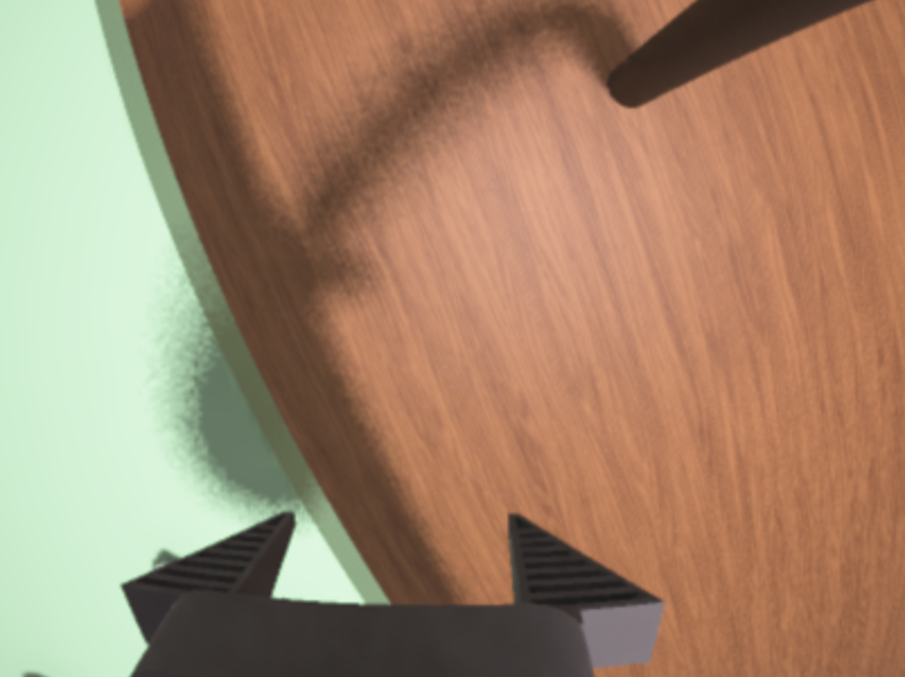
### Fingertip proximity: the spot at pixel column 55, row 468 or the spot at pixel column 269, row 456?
Of the spot at pixel column 55, row 468 and the spot at pixel column 269, row 456, the one with less distance to the fingertips is the spot at pixel column 269, row 456.

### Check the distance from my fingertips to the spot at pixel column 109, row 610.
Measured from the fingertips, the spot at pixel column 109, row 610 is 27.0 cm away.

